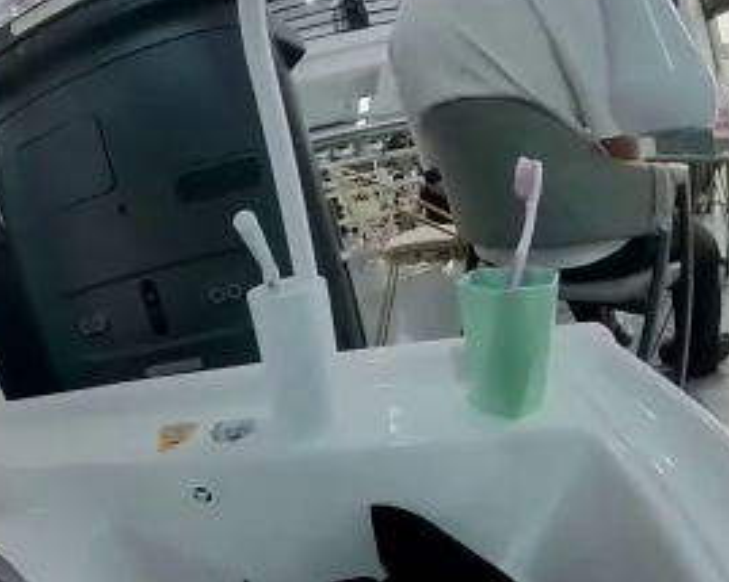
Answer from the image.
Is pixel (128, 420) located more distant from the camera compared to pixel (112, 112)? (Y/N)
Answer:
N
Is pixel (388, 337) more distant from the camera than 100 cm? (Y/N)
Answer:
Y
Please tell me the depth of pixel (280, 258) as seen from the camera. In centimeters, please.
Answer:
59.1 cm
Which is closer to the camera if you compare pixel (90, 304) and pixel (307, 542)?
Answer:
pixel (307, 542)
